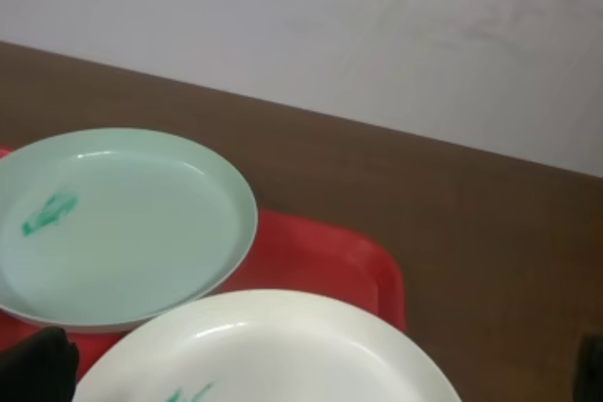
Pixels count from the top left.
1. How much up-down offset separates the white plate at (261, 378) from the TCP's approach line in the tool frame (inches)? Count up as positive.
-5.8
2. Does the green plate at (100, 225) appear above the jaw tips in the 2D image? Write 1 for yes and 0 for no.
1
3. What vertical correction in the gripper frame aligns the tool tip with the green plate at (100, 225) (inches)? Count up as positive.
-4.6
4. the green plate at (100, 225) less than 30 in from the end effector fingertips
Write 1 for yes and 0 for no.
1
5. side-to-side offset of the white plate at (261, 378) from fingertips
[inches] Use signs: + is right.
-1.3
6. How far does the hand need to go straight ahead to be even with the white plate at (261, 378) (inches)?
5.3
